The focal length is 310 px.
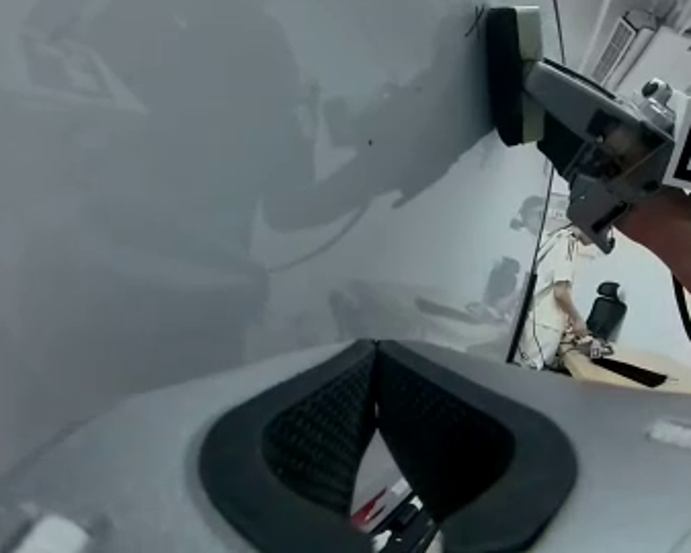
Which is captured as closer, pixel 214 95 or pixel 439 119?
pixel 214 95

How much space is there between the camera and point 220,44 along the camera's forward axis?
0.245 ft

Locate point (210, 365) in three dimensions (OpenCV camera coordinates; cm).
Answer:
(-5.0, 3.4, 11.4)

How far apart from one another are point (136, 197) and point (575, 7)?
3.314 metres

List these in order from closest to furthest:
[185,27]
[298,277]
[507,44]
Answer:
[185,27] → [298,277] → [507,44]

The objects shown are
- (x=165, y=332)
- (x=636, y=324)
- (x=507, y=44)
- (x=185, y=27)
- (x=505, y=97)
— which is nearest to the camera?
(x=185, y=27)

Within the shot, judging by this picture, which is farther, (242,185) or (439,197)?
(439,197)

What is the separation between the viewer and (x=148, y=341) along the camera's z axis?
94 mm

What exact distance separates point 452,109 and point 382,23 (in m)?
0.094

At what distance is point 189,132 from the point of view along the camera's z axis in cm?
8.1

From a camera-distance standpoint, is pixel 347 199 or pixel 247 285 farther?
pixel 347 199

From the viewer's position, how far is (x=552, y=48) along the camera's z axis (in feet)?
1.504

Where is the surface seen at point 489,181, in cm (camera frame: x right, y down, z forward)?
(14.9, -9.4, 28.8)

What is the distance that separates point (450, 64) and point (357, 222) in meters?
0.132

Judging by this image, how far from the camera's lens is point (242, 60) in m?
0.082

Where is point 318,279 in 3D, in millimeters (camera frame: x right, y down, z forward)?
(-12, 2, 142)

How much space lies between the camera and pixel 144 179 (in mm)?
77

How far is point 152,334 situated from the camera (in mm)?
95

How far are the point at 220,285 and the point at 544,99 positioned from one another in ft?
0.776

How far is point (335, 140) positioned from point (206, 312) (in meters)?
0.083

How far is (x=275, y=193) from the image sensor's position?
11.0 centimetres

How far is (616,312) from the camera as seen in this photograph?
2884 millimetres

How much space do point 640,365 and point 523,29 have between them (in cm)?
220.6
